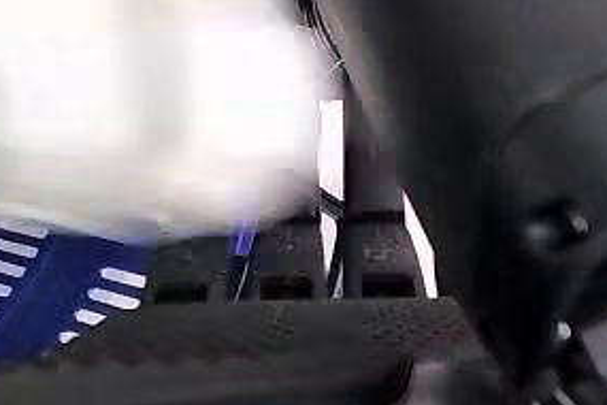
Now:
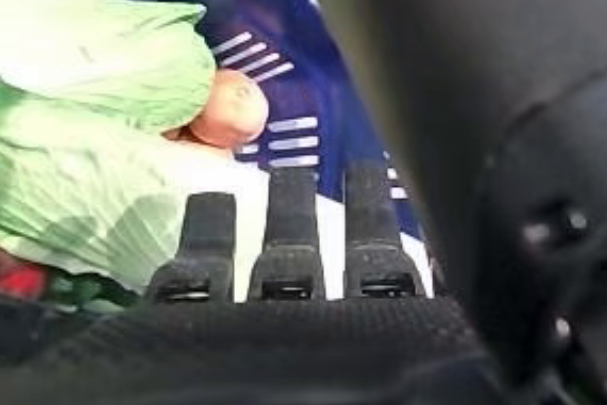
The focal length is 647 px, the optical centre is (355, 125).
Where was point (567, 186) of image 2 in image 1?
on the gripper
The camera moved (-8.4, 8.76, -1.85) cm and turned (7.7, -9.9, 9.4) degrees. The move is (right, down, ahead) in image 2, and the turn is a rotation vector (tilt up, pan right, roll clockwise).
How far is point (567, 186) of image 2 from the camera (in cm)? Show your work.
In image 1: it moves with the camera, so can't triangulate
Depth by eye ≈ 5.5 cm
